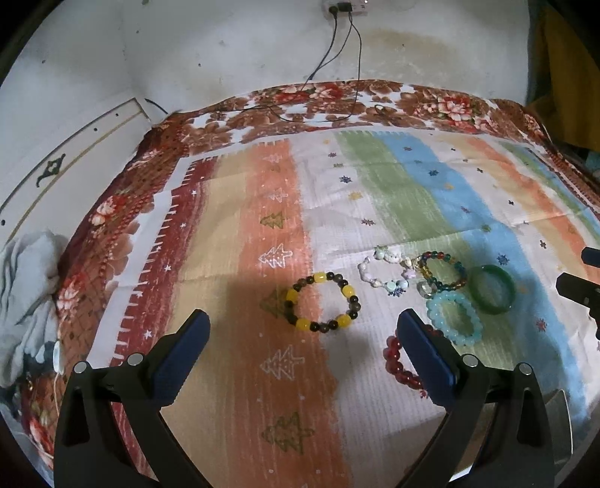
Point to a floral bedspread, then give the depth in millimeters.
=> (338, 105), 703 millimeters
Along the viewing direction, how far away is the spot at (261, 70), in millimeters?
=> around 748 millimeters
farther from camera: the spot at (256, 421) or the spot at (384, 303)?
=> the spot at (384, 303)
